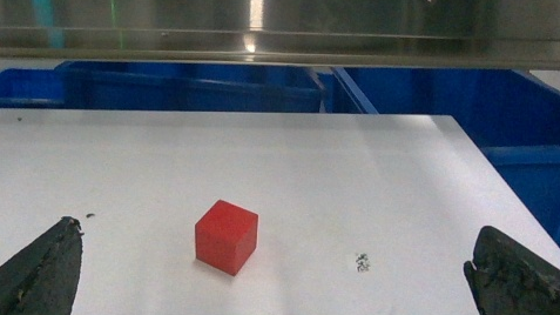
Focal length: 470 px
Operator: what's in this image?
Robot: A red block sits on a white surface between two dark gripper fingers, with blue bins and a shiny metal bar behind it.
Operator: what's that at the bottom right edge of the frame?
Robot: a black gripper finger
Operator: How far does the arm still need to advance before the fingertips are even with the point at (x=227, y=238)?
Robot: about 17.2 cm
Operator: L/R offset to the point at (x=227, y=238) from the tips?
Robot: left 1.7 cm
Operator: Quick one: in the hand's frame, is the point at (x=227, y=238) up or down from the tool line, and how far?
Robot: down 16.0 cm
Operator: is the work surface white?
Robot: yes, it's white
